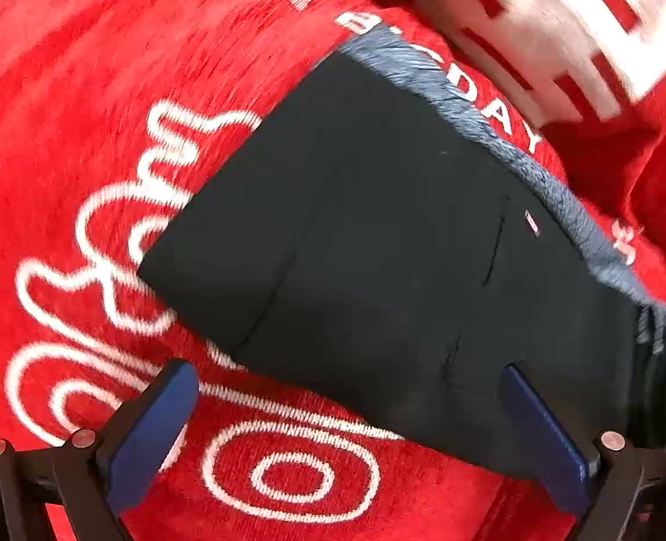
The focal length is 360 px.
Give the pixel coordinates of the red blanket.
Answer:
(21, 139)

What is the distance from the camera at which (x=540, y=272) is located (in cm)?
19.4

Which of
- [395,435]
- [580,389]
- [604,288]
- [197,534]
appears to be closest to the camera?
[197,534]

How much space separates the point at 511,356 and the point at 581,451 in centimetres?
11.4

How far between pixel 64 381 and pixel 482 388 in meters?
0.180

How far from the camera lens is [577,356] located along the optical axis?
7.81 inches

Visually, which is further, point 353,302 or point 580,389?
point 580,389

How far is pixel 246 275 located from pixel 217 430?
6.1 centimetres

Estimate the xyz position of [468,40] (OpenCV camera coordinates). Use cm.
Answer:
(10.8, -18.5, 23.4)

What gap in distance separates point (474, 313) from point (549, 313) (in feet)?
0.235

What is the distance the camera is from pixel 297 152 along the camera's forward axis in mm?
142

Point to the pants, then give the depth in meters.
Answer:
(402, 256), 0.150 meters

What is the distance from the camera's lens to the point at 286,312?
12.9 centimetres

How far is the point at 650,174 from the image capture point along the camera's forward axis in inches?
9.77

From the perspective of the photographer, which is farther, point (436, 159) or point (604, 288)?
point (604, 288)

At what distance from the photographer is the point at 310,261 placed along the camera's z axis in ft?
0.443

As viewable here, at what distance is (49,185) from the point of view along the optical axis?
113 millimetres

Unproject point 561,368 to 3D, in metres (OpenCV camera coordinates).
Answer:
(0.143, 0.063, 0.188)

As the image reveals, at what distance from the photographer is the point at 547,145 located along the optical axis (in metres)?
0.261
